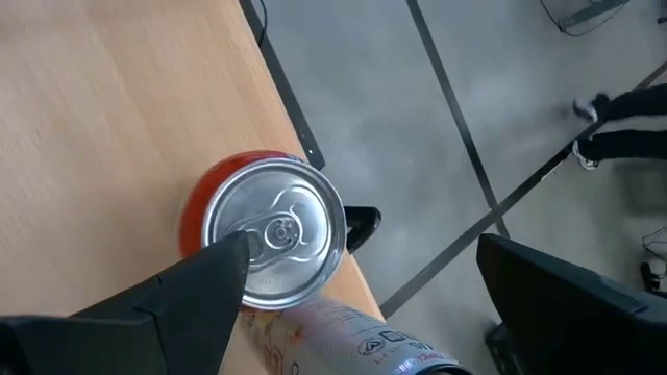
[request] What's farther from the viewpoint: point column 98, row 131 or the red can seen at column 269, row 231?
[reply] Point column 98, row 131.
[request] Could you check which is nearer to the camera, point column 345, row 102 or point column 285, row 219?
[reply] Point column 285, row 219.
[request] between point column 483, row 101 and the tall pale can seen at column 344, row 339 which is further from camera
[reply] Point column 483, row 101.
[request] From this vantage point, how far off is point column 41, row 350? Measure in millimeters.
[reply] Approximately 39 millimetres.
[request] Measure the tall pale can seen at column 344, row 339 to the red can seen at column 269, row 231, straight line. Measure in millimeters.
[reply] Approximately 57 millimetres.
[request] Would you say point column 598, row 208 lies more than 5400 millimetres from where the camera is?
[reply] No.
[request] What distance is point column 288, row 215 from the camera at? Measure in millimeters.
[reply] Approximately 122 millimetres.
